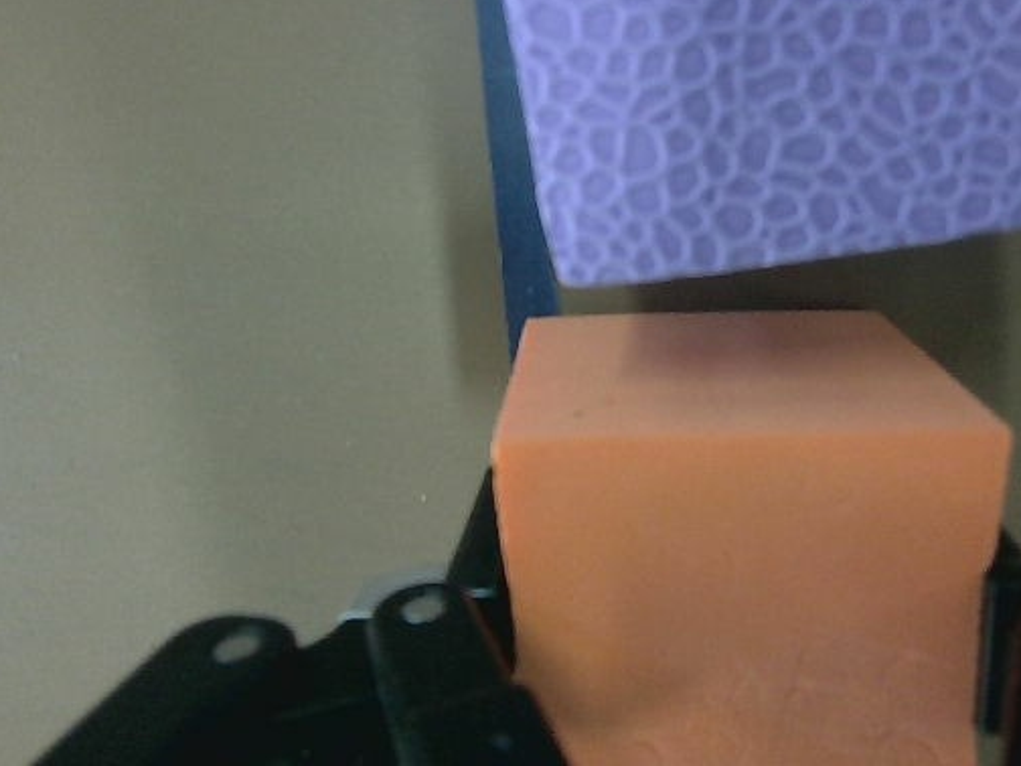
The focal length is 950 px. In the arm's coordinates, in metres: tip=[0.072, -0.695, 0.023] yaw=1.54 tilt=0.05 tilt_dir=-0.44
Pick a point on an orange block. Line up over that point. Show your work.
Orange block: pixel (752, 501)
Where the gripper would land: (722, 506)
Error right in the image ≈ 0.002 m
Error up in the image ≈ 0.022 m
Image right, in the arm's axes = (cos(yaw), sin(yaw)) = (cos(1.54), sin(1.54)) = (0.031, 1.000)
Image up, in the arm's axes = (-sin(yaw), cos(yaw)) = (-1.000, 0.031)
Move = error right × image right + error up × image up = 0.002 × (0.031, 1.000) + 0.022 × (-1.000, 0.031) = (-0.022, 0.003) m
Goal = tip + move = (0.072, -0.695) + (-0.022, 0.003) = (0.050, -0.692) m
Length of the move = √((-0.022)² + 0.003²) = 0.022 m
Lined up before moving (within 0.02 m)? 0.022 ≥ 0.02, so no
